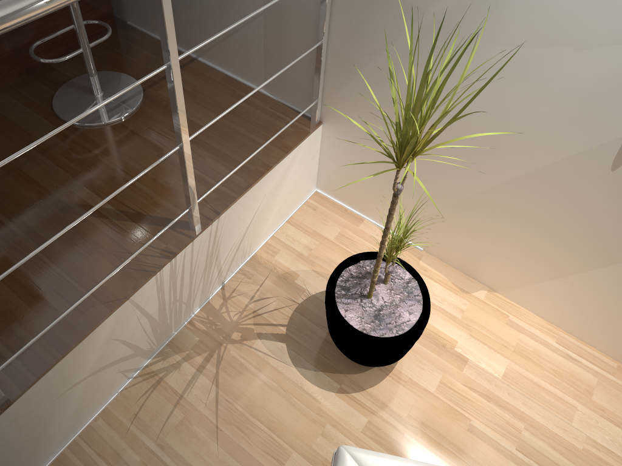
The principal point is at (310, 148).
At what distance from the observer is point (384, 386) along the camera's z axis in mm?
2004

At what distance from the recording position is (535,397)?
2.01 m

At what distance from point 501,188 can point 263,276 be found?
3.47 feet

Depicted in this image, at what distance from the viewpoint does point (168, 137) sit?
2254mm

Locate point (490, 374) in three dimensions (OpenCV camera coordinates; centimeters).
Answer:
(70, 88, 206)

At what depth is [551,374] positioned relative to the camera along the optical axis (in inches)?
81.8

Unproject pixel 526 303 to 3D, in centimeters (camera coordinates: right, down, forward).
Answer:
(92, 66, 225)

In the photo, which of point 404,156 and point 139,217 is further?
point 139,217

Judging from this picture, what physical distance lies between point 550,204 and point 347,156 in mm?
879

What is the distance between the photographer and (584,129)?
5.49ft

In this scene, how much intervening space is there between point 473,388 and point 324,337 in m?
0.60

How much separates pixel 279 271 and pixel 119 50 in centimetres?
137

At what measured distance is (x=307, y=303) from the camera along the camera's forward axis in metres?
2.23

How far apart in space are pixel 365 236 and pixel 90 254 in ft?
4.01

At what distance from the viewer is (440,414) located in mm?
1944

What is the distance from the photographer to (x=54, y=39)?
2545 mm

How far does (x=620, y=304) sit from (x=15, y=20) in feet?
6.95

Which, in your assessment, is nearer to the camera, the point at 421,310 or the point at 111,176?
the point at 421,310

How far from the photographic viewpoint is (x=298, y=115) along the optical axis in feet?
7.29

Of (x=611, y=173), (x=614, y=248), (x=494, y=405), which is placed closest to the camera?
(x=611, y=173)

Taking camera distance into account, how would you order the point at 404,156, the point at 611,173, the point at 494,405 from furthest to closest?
1. the point at 494,405
2. the point at 611,173
3. the point at 404,156

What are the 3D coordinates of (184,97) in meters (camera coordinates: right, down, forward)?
(-0.58, -0.23, 2.45)

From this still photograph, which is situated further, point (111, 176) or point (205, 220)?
point (111, 176)
